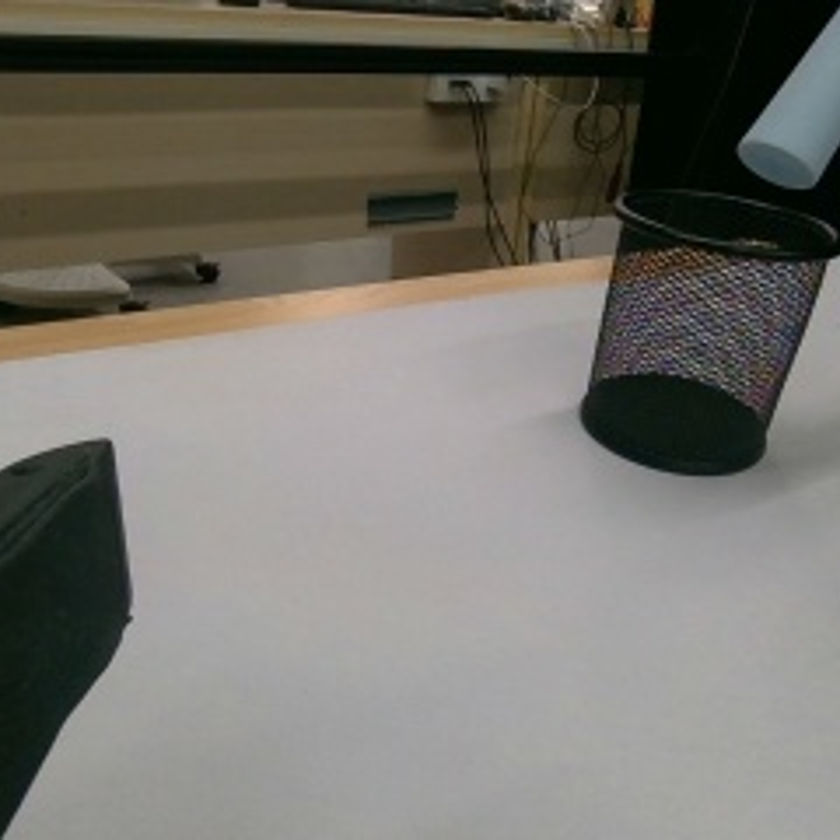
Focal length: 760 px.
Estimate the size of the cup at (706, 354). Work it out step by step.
Physical size ≈ 12.1 cm
Endpoints: (686, 470), (734, 198)
Size in the image = √((734 − 686)² + (470 − 198)²) = 276 px
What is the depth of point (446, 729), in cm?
20.0
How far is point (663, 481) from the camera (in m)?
0.313
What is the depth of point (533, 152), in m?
1.651
